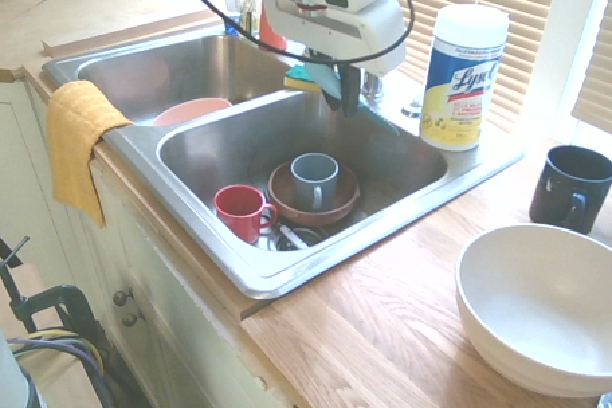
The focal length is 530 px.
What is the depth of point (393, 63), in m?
0.546
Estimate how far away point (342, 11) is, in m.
0.524
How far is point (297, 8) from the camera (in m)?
0.605
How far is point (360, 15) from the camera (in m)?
0.511
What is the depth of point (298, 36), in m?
0.634
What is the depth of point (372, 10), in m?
0.512
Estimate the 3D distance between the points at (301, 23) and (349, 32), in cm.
8.2
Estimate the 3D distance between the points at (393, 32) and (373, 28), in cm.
2.7
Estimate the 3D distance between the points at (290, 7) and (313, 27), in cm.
4.1
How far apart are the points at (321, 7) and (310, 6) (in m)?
0.012
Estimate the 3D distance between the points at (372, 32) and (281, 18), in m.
0.162
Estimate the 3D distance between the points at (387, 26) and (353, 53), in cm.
5.7
